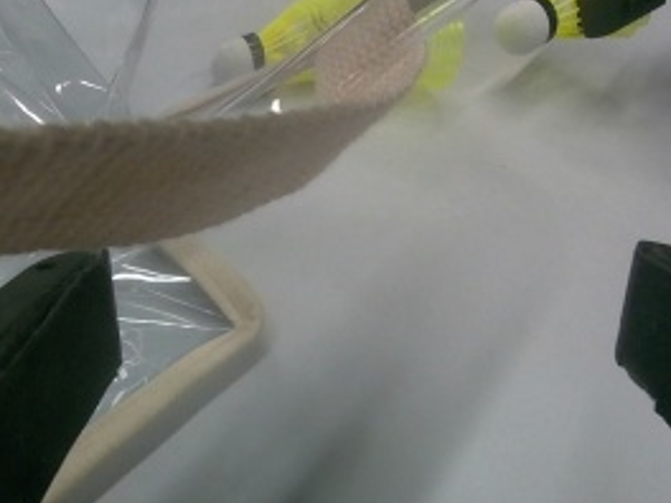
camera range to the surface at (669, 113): 32.9 cm
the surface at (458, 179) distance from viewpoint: 24.4 cm
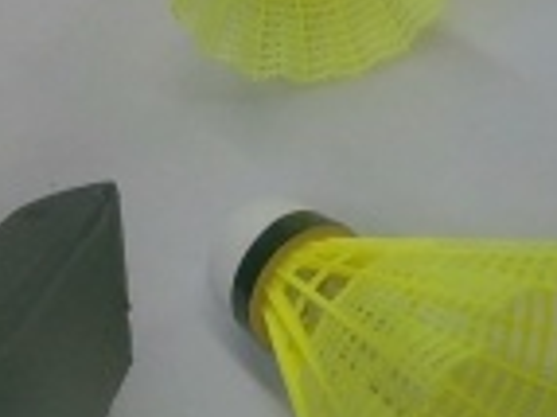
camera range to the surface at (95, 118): 21.5 cm
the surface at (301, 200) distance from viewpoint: 18.6 cm
